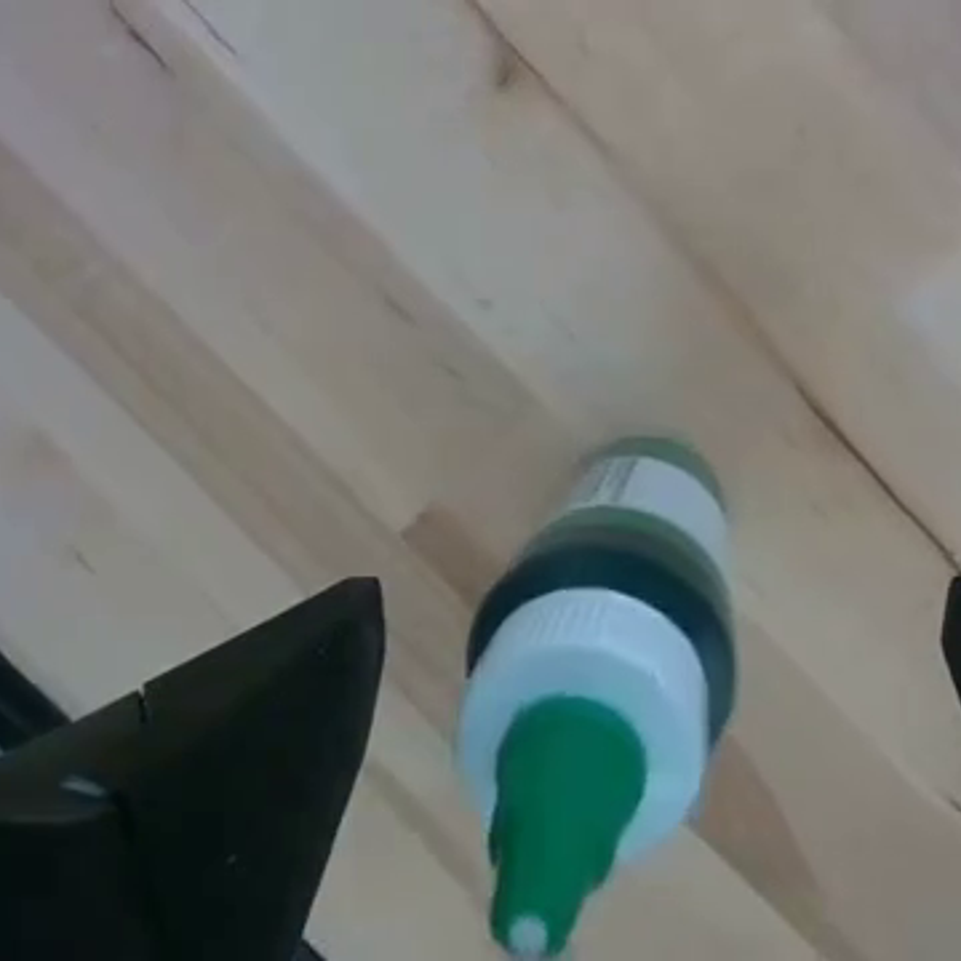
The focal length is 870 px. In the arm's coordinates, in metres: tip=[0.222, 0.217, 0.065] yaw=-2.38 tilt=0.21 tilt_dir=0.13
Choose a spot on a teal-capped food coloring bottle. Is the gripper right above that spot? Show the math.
Teal-capped food coloring bottle: pixel (596, 642)
Where the gripper would land: (686, 626)
Gap right in the picture ≈ -0.008 m
Gap up in the picture ≈ 0.006 m
Picture right, in the arm's axes = (cos(yaw), sin(yaw)) = (cos(-2.38), sin(-2.38)) = (-0.724, -0.690)
Picture up, in the arm's axes = (-sin(yaw), cos(yaw)) = (0.690, -0.724)
Move = gap right × picture right + gap up × picture up = -0.008 × (-0.724, -0.690) + 0.006 × (0.690, -0.724) = (0.010, 0.001) m
Target = tip + move = (0.222, 0.217) + (0.010, 0.001) = (0.232, 0.218) m
Length of the move = √(0.010² + 0.001²) = 0.010 m
Lined up (within 0.02 m)? 0.010 < 0.02, so yes
